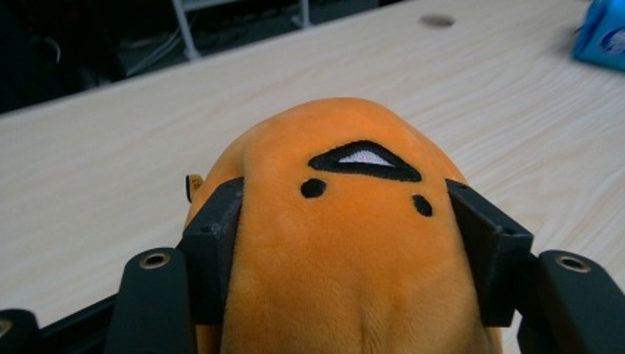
Prompt: So how far away from us is the orange plush toy at (347, 244) in this picture?
(A) 14 cm (B) 7 cm
Response: (B)

Prompt: Work out how far the blue wipes pack at (606, 34) is from the camera's viewpoint.
(A) 33 cm (B) 129 cm (C) 66 cm (D) 17 cm
Response: (A)

Prompt: How far is the surface at (174, 161) located from the blue wipes pack at (606, 34)?
(A) 329 cm (B) 87 cm (C) 45 cm (D) 170 cm
Response: (C)

